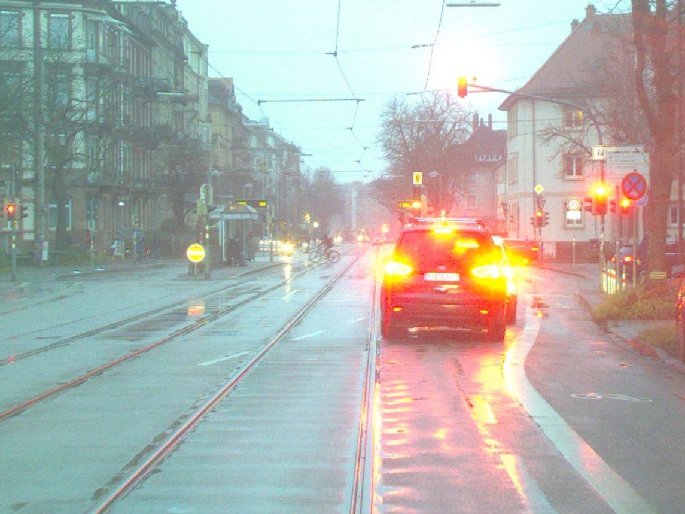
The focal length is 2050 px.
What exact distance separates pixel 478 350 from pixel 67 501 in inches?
638

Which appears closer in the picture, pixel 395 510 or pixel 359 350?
pixel 395 510

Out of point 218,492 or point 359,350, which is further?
point 359,350

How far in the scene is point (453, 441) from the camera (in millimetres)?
15546

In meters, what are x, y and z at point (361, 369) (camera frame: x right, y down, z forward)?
(0.22, 1.29, 23.70)

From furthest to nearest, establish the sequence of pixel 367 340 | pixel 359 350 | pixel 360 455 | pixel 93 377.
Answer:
1. pixel 367 340
2. pixel 359 350
3. pixel 93 377
4. pixel 360 455

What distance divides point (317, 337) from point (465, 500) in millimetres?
18648

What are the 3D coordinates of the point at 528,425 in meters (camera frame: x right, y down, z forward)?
(1.49, 1.35, 16.42)

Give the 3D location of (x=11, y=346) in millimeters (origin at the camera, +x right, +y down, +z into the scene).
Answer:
(-4648, 1248, 28887)

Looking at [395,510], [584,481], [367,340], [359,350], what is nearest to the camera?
[395,510]

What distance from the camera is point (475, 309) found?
2989cm

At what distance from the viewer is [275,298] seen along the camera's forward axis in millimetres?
72608

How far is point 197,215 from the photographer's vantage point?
72.4 meters

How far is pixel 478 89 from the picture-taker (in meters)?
59.9

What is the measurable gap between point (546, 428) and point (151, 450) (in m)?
3.56

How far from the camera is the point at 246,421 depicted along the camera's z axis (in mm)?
16979

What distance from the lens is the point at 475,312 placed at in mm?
29943

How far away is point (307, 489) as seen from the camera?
40.6ft

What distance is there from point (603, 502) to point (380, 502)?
4.30 feet

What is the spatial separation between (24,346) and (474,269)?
656cm

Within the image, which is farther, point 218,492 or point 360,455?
point 360,455

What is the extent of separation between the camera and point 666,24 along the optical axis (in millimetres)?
40266

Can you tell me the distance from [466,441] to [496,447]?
29.5 inches
